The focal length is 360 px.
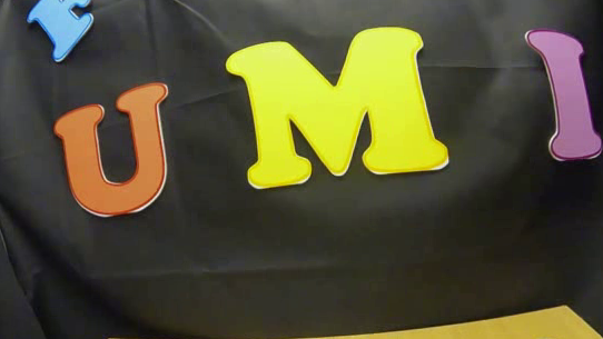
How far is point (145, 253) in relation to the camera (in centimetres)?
67.3

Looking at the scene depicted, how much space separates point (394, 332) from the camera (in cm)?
60.1

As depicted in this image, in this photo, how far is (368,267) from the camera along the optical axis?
0.602 m

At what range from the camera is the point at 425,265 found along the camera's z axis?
1.937ft

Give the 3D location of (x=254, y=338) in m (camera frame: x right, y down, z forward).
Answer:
(-0.094, 0.393, 0.651)

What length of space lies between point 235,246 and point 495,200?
1.611 ft

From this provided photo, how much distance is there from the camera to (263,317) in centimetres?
64.2

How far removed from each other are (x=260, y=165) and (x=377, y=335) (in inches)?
16.67

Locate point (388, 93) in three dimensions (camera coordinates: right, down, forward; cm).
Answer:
(14.8, -15.3, 58.9)

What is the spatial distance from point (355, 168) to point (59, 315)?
85.4 centimetres

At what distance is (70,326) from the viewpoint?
28.09 inches

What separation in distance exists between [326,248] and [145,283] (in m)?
0.404

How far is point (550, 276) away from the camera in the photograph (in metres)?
0.565

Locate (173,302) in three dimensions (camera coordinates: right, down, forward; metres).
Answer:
(-0.274, 0.314, 0.669)

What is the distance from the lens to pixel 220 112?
2.117ft

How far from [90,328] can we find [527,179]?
42.17 inches

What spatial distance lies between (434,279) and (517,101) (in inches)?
16.12

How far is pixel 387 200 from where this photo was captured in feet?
1.923
